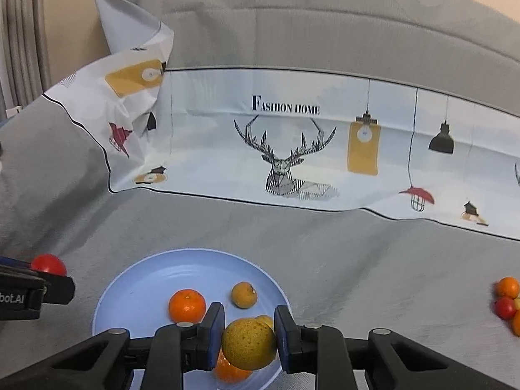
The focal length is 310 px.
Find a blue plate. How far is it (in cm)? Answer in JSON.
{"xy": [134, 303], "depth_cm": 31.9}
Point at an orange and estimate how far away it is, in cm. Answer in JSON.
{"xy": [187, 305], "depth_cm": 29.7}
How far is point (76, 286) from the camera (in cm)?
33.2
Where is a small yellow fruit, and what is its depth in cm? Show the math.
Location: (243, 295)
Endpoints: (236, 283), (250, 307)
Span in the image = sqrt((250 - 236)^2 + (307 - 283)^2) = 28 px
Physical span ≈ 2.9 cm
Distance = focal length * physical span / span in the image = 310 * 2.9 / 28 = 32.1 cm
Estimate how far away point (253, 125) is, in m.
0.574
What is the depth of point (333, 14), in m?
0.449
